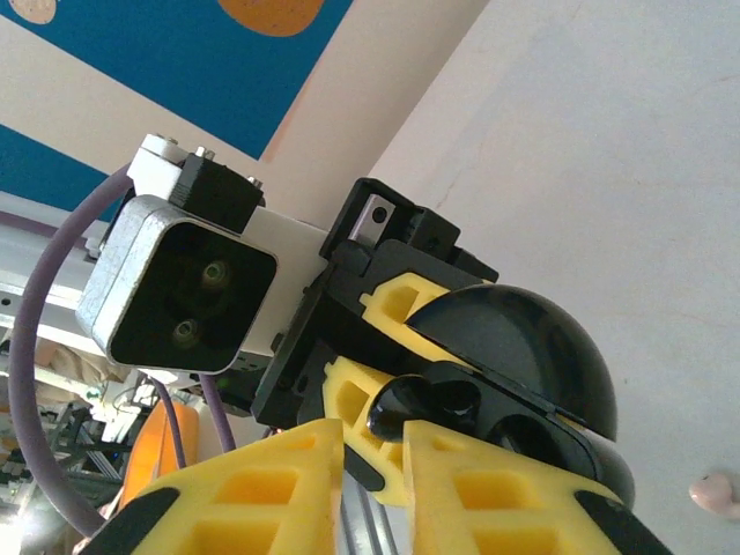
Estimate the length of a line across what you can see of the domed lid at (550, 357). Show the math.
True size ≈ 3.4 cm
Opposite edges: (447, 295), (615, 397)
Apparent size = √((615 - 447)² + (397 - 295)²) = 197 px
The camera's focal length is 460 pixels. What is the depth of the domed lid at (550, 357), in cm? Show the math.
Depth = focal length × true size / apparent size = 460 × 3.4 / 197 = 7.9 cm
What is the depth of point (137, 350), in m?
0.115
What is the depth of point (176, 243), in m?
0.113
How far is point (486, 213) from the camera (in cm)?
40.3
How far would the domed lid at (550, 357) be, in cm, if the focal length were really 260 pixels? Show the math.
Depth = focal length × true size / apparent size = 260 × 3.4 / 197 = 4.5 cm
